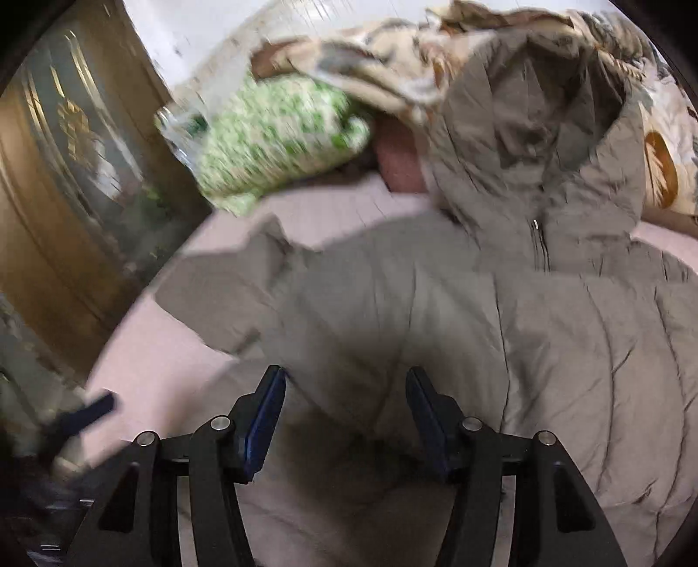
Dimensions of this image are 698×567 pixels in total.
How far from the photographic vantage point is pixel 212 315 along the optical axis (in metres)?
0.267

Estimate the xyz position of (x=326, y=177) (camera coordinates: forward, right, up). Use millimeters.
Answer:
(522, -40, 259)

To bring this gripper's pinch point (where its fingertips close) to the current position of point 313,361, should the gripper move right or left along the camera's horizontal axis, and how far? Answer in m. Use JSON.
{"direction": "left", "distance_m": 0.025}

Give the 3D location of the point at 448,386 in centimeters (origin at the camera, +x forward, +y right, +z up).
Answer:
(14.7, 6.2, -5.1)

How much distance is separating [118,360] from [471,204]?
2.168ft

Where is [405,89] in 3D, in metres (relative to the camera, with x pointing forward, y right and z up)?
(0.274, 0.081, 0.287)

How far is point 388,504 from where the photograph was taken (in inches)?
4.66

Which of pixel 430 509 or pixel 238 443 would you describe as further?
pixel 430 509

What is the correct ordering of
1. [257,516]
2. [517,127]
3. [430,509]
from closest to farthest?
[430,509] → [257,516] → [517,127]

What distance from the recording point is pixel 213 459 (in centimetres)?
5.7

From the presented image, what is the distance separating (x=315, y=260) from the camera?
12.41 inches

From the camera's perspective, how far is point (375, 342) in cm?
19.6

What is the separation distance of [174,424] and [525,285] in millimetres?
374

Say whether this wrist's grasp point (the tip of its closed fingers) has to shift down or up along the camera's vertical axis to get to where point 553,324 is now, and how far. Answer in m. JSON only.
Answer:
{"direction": "up", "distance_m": 0.022}

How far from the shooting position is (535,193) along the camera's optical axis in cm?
25.2

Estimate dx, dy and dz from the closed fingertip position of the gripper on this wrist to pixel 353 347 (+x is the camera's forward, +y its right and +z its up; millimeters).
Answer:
(70, 5, 2)

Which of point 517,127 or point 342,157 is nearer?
point 517,127

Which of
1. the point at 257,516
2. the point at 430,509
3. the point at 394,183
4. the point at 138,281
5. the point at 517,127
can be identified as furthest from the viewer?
the point at 138,281

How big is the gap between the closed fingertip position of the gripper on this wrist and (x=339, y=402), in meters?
0.051

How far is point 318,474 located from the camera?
0.141m

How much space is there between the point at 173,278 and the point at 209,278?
0.485ft

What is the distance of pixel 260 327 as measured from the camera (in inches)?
9.49

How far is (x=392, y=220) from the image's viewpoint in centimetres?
31.0

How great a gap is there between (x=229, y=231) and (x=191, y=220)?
0.580m

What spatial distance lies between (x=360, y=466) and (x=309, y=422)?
4.8 cm

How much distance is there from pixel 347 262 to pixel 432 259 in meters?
0.093

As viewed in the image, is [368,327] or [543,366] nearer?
[543,366]
